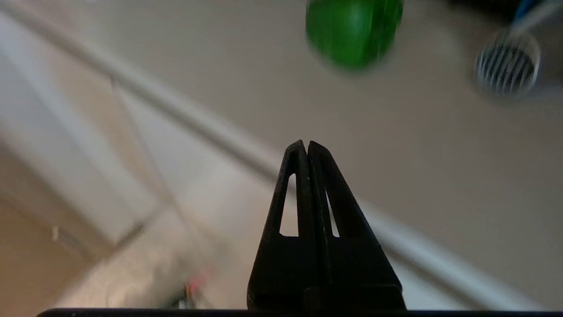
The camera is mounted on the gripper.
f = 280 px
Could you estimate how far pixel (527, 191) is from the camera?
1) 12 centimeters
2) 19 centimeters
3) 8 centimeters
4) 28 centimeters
2) 19 centimeters
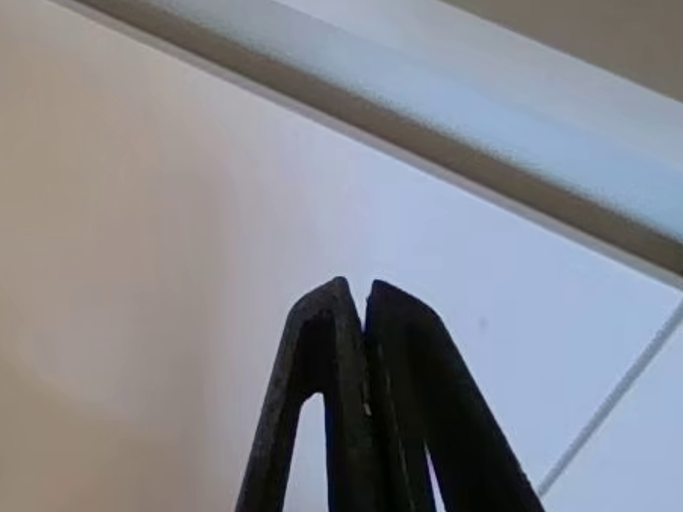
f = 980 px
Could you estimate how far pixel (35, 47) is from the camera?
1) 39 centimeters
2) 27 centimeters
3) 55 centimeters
2) 27 centimeters
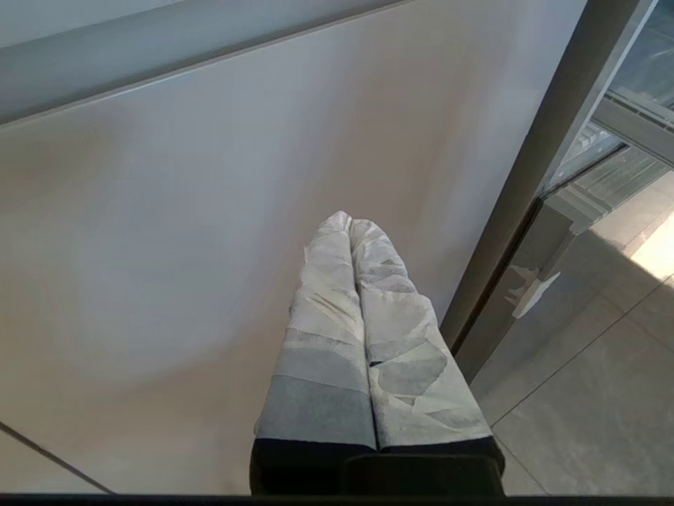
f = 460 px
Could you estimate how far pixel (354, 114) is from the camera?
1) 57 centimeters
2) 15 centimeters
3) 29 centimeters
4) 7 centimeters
3) 29 centimeters
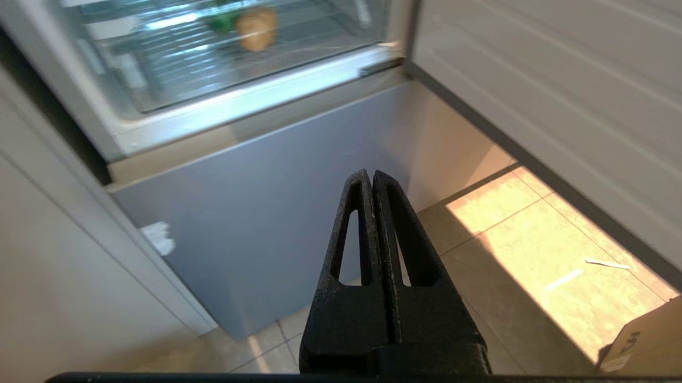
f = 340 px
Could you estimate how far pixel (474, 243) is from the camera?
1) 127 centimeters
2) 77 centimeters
1) 127 centimeters
